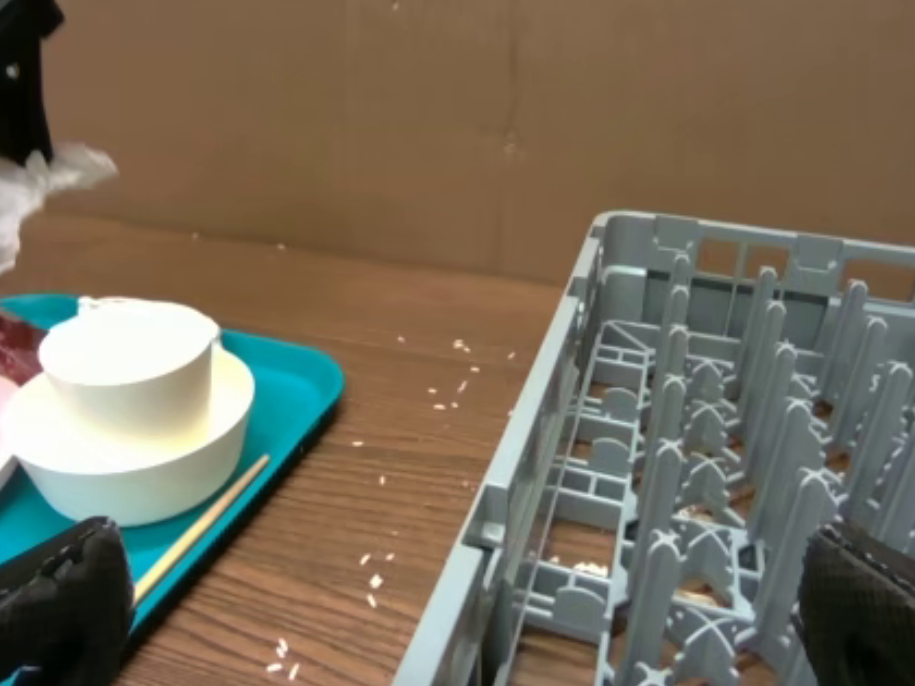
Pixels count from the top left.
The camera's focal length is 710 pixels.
Query: Which half, bottom or top, does the teal tray at (x=297, y=371) occupy after the frame is given a three-quarter turn clockwise?
Result: bottom
Query: Rotating the image by a half turn, which half holds the teal tray at (x=297, y=371), right or left?
Result: right
